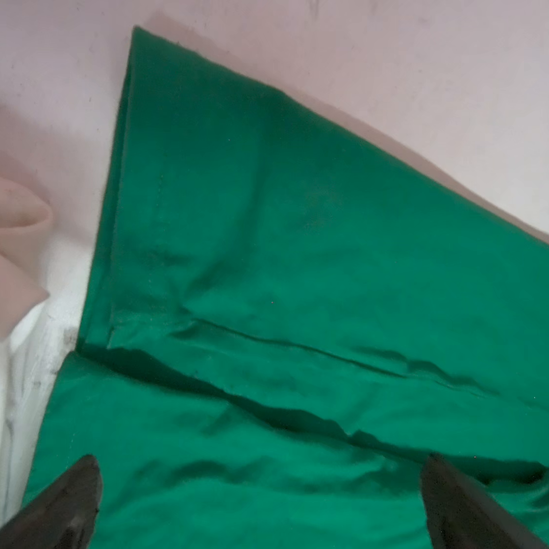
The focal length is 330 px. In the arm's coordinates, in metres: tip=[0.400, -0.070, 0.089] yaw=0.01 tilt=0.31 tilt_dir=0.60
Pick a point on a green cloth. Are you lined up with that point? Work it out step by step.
Green cloth: at (296, 285)
Going straight down, the gripper lands at: (217, 354)
Offset right in the picture ~ 0.040 m
Offset up in the picture ~ 0.031 m
Picture right, in the arm's axes = (cos(yaw), sin(yaw)) = (cos(0.01), sin(0.01)) = (1.000, 0.010)
Picture up, in the arm's axes = (-sin(yaw), cos(yaw)) = (-0.010, 1.000)
Move = offset right * picture right + offset up * picture up = 0.040 * (1.000, 0.010) + 0.031 * (-0.010, 1.000) = (0.040, 0.031) m
Target = tip + move = (0.400, -0.070) + (0.040, 0.031) = (0.440, -0.039) m
Distance to move = sqrt(0.040**2 + 0.031**2) = 0.051 m
Lined up (within 0.02 m)? 0.051 >= 0.02, so no
